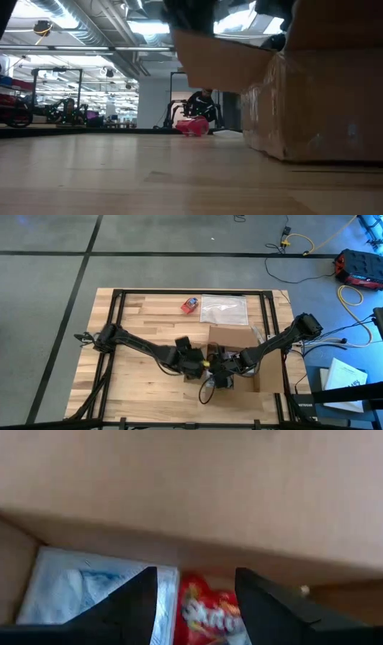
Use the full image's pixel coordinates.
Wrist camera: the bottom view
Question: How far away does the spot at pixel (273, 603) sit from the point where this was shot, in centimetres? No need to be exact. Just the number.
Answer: 8

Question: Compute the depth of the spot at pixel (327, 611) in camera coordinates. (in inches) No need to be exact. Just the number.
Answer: 3

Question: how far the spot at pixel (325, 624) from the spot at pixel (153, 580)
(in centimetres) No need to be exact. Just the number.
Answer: 6

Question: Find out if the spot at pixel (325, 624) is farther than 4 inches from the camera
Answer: No.

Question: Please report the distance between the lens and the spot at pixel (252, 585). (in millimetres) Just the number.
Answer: 88

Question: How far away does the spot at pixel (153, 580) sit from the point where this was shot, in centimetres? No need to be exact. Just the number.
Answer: 9

